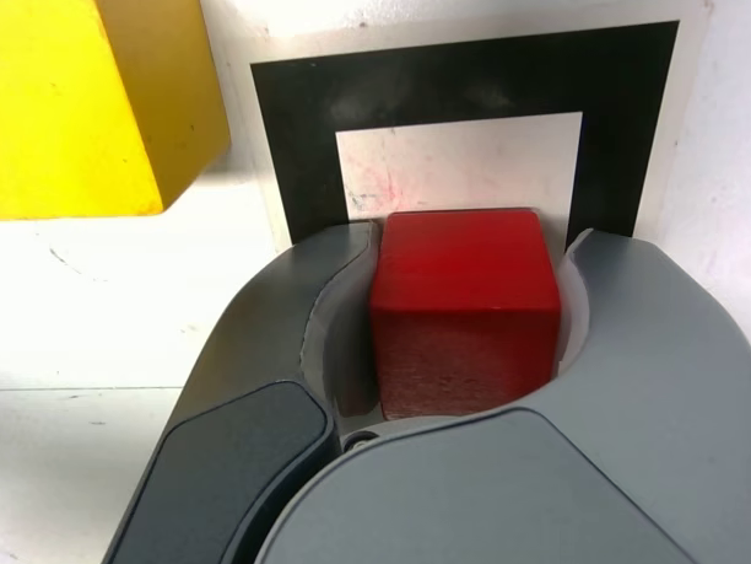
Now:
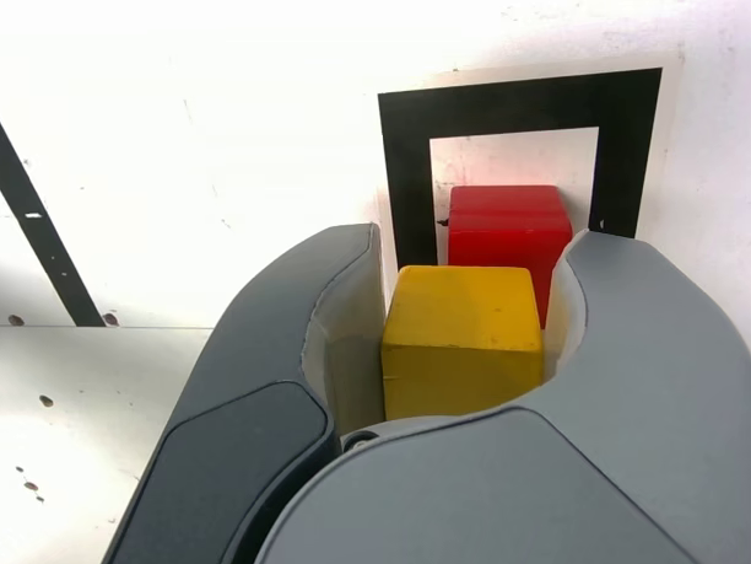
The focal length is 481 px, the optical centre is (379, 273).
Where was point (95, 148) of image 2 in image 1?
out of view
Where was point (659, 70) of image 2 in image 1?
[674, 25]
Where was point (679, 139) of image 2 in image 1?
[694, 128]
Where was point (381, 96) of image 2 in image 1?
[255, 67]
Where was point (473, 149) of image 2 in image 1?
[400, 146]
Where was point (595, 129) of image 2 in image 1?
[578, 115]
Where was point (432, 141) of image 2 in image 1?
[340, 136]
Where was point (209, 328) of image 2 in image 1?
[64, 390]
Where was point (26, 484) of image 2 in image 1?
out of view
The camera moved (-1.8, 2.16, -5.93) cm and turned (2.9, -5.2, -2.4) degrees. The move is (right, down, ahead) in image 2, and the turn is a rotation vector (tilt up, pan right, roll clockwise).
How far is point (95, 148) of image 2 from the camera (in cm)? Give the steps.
Same point in image 1: out of view, so can't triangulate
Depth ≈ 20.9 cm
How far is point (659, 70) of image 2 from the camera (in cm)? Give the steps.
Same point in image 1: (674, 25)
Lens distortion: small
With the camera's turn undone = (674, 25) rotated by (-2.9, 5.2, 2.4) degrees = (740, 54)
Parallax in x = 740 - 659 = 81 px
Pixels from centre = 740 - 379 = 361 px
Depth = (focal length · move right - pixels from centre · move ahead) / parallax = (481 · (-1.8) - 361 · (-5.93)) / 81 = (-865.8 - (-2140.73)) / 81 = 1274.93 / 81 = 15.7 cm
